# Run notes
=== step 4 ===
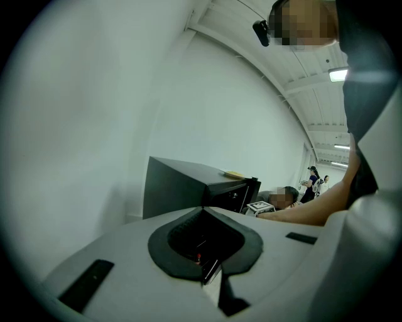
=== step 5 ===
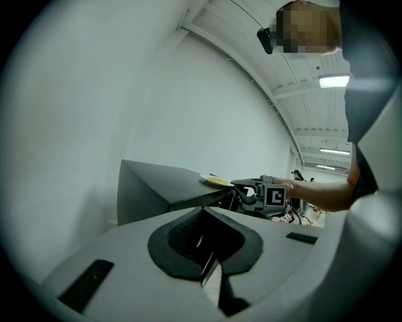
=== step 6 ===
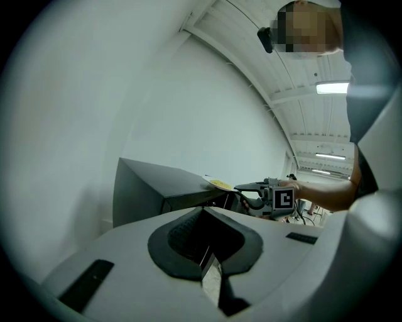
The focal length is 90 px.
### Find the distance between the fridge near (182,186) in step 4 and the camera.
22.2 centimeters

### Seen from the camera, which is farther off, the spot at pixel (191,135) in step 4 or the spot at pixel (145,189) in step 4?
the spot at pixel (191,135) in step 4

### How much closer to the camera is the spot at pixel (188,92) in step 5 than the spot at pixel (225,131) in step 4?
20.2 centimeters

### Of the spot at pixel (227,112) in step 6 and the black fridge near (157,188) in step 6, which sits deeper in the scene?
the spot at pixel (227,112) in step 6

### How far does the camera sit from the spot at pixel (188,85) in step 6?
81.9 centimeters

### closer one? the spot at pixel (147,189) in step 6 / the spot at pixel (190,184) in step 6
the spot at pixel (147,189) in step 6

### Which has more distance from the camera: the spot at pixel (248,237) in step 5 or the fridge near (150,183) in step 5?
the fridge near (150,183) in step 5

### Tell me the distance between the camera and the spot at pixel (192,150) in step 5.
90.6 centimeters

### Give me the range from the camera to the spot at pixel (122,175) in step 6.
24.8 centimeters

